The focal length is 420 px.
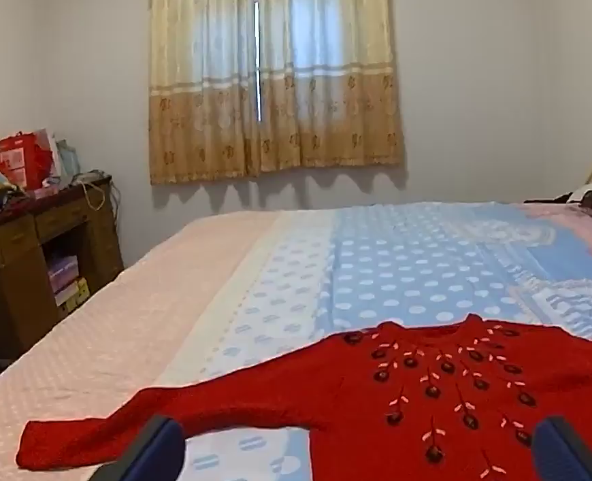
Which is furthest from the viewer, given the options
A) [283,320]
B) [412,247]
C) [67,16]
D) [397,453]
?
[67,16]

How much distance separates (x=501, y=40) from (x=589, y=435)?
246.7cm

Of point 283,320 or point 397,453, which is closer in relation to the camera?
point 397,453

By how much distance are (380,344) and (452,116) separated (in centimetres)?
204.4

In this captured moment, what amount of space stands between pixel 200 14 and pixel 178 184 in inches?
42.25

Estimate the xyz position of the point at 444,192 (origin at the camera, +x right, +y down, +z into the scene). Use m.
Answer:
(0.878, -0.306, 2.377)

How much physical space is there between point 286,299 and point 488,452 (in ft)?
1.728

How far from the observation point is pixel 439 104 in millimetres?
2254

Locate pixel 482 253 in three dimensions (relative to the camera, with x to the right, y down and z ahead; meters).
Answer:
(0.462, 0.024, 0.963)

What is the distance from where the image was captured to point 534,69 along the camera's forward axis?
210.8 centimetres

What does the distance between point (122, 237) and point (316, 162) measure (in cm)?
137.8

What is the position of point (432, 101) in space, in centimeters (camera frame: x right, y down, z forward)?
(76.7, -83.5, 225.9)

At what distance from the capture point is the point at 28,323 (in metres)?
1.654

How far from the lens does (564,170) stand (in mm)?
2038

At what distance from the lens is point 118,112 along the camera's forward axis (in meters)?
2.458

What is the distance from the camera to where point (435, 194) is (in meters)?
2.390

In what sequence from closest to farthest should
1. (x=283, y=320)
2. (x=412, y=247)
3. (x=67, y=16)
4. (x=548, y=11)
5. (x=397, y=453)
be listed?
(x=397, y=453) < (x=283, y=320) < (x=412, y=247) < (x=548, y=11) < (x=67, y=16)

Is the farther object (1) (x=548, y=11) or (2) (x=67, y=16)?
(2) (x=67, y=16)

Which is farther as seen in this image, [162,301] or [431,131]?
[431,131]

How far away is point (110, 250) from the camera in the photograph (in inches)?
98.43

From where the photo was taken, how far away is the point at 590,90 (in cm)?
167.6

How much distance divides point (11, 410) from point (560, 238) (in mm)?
1347

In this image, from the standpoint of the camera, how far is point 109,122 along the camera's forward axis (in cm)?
247.6
